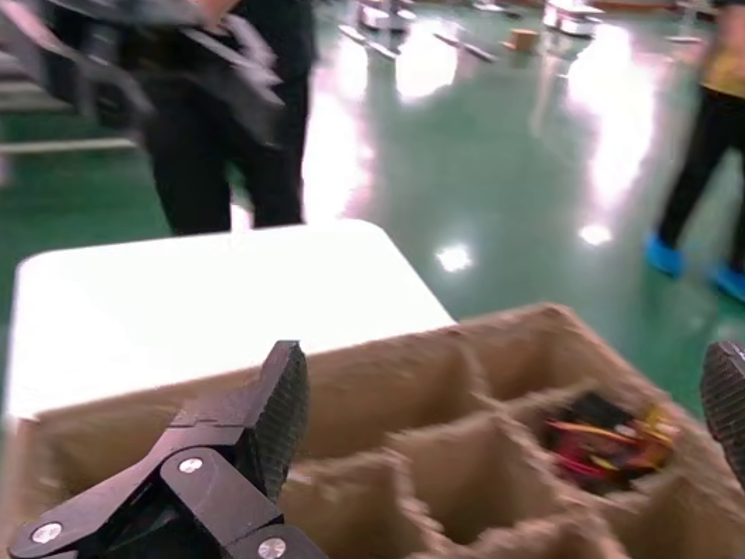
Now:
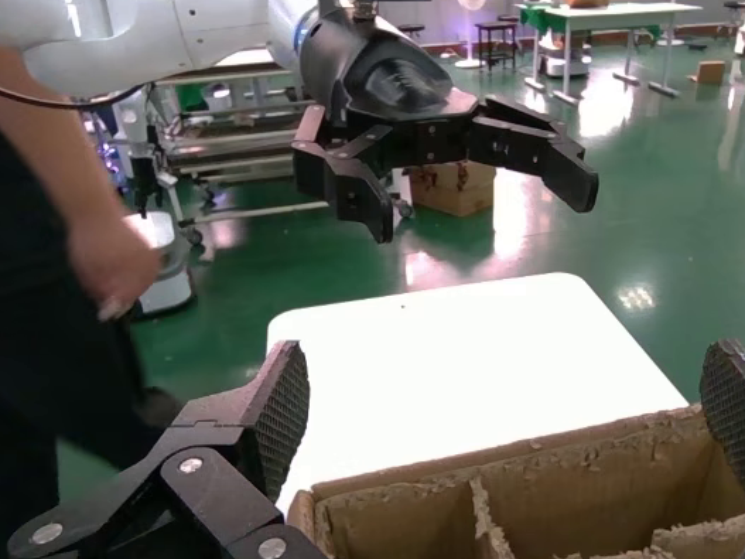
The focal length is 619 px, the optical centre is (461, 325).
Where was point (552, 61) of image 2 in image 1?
[371, 12]
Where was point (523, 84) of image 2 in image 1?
[339, 31]
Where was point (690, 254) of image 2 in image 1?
[498, 213]
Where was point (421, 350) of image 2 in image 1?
[207, 293]
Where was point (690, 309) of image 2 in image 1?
[495, 264]
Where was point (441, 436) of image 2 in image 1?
hidden
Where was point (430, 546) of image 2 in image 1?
hidden
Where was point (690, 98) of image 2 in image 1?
[504, 64]
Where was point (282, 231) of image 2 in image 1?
[59, 172]
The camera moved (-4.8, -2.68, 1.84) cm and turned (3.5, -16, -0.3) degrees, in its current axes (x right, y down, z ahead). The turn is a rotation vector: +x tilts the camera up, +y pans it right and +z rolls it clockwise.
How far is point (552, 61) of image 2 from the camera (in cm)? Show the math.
Same point in image 1: (371, 12)
Lens distortion: small
With the camera's turn undone = (371, 12) rotated by (-3.5, 16, 0.3) degrees = (547, 59)
Disparity in x = 547 - 552 = -5 px, too small to triangulate
Depth by eye ≈ 494.9 cm
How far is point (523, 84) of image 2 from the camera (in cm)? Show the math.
Same point in image 1: (339, 31)
Lens distortion: small
With the camera's turn undone = (339, 31) rotated by (-3.5, 16, 0.3) degrees = (516, 80)
Disparity in x = 516 - 523 = -7 px, too small to triangulate
Depth by eye ≈ 479.9 cm
